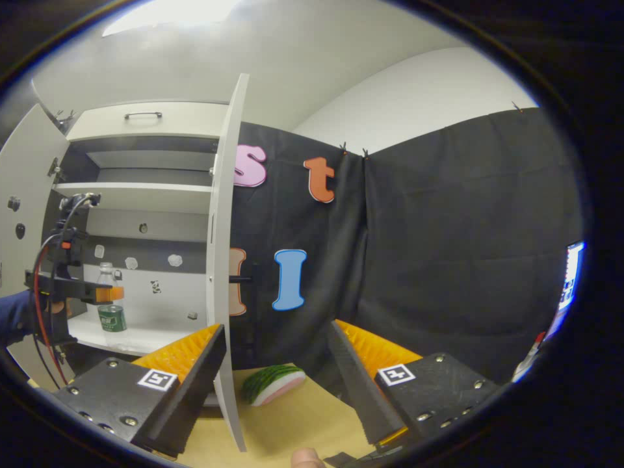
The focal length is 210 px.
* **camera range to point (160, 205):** 20.0 inches
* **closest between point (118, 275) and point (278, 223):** point (118, 275)
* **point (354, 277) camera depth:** 39.7 inches
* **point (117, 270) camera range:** 19.0 inches
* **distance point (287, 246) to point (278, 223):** 4.6 inches
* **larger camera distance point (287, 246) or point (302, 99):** point (302, 99)
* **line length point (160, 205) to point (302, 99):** 58.8 inches
